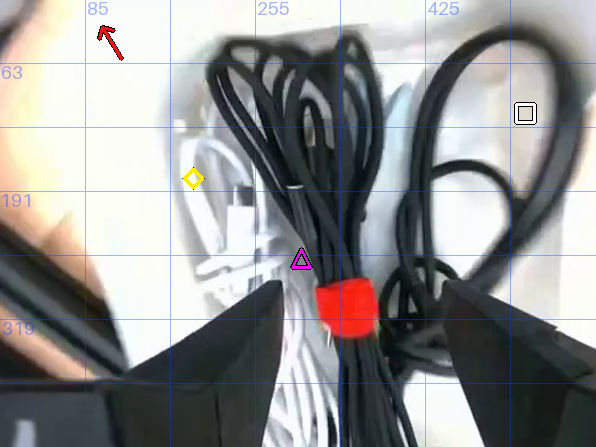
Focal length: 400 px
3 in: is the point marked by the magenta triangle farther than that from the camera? yes
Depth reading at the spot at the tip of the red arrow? 6.3 in
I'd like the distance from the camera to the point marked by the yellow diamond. 6.6 in
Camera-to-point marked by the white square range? 6.0 in
